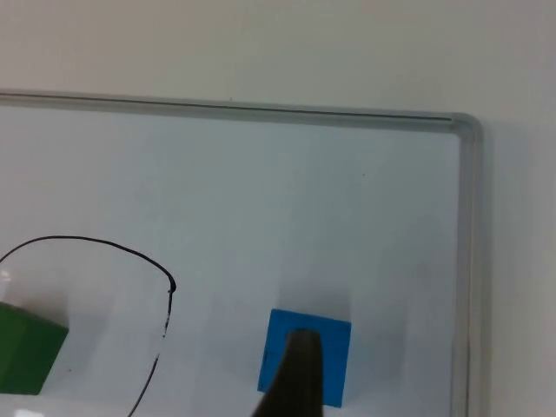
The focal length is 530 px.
the green cube at column 25, row 355 depth (from camera) = 14in.
the blue cube at column 338, row 364 depth value = 12in.
larger camera distance pixel column 64, row 49 or pixel column 538, row 165 = Pixel column 64, row 49.
camera depth of pixel column 395, row 331 = 14in.
